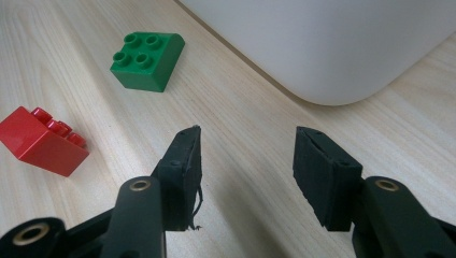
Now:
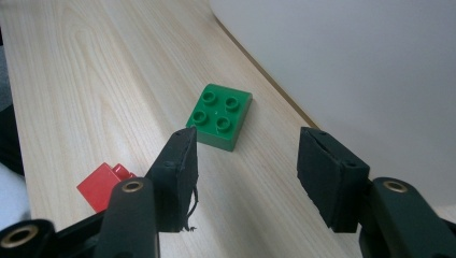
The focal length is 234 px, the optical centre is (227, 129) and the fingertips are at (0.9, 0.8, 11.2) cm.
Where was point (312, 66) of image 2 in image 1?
out of view
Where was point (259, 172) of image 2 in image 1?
[188, 105]
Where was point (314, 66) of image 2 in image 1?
out of view
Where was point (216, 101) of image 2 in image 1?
[140, 43]
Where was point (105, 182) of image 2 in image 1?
[22, 122]
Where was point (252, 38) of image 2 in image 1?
out of view
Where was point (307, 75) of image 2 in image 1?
out of view
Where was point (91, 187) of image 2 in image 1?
[7, 127]
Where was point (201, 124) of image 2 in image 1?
[124, 64]
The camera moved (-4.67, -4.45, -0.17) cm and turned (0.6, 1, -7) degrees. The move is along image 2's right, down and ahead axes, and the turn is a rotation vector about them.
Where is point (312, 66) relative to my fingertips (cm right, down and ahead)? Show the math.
Match in image 1: out of view, so can't triangulate
Depth by eye ≈ 12.6 cm
Right of the camera = (x - centre x) * depth / focal length = (312 - 227) * 12.6 / 234 = 4.6 cm
Down from the camera = (y - centre y) * depth / focal length = (66 - 129) * 12.6 / 234 = -3.4 cm
From the fingertips = (right, down, depth) - fingertips = (4.6, -3.4, 12.6) - (0.9, 0.8, 11.2) = (3.7, -4.2, 1.4) cm
Between the fingers? no
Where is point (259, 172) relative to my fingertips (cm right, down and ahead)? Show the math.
Match in image 1: (188, 105)
Lens distortion: small
With the camera's turn undone = (188, 105) rotated by (-0.6, -1, 7) degrees = (187, 103)
Parallax in x = 187 - 259 = -72 px
Pixels from centre = 187 - 227 = -40 px
Depth = (focal length * move right - pixels from centre * move ahead) / parallax = (234 * (-4.67) - (-40) * (-0.17)) / (-72) = (-1092.78 - 6.8) / (-72) = -1099.58 / (-72) = 15.3 cm
Right of the camera = (x - centre x) * depth / focal length = (259 - 227) * 15.3 / 234 = 2.1 cm
Down from the camera = (y - centre y) * depth / focal length = (172 - 129) * 15.3 / 234 = 2.8 cm
From the fingertips = (right, down, depth) - fingertips = (2.1, 2.8, 15.3) - (0.9, 0.8, 11.2) = (1.2, 2.0, 4.1) cm
Between the fingers? no
